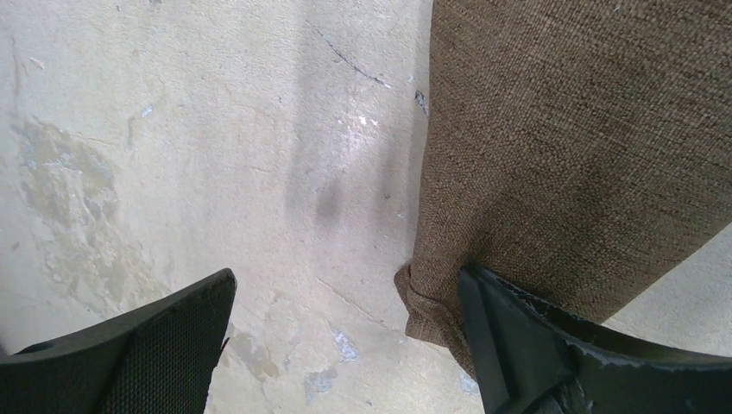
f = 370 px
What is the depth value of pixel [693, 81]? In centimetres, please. 10
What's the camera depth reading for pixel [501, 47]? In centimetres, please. 11
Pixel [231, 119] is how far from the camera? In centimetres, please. 17
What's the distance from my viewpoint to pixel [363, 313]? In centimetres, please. 19
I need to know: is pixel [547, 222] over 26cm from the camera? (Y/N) N
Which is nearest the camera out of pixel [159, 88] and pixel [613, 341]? pixel [613, 341]
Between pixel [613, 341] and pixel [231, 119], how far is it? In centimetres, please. 16
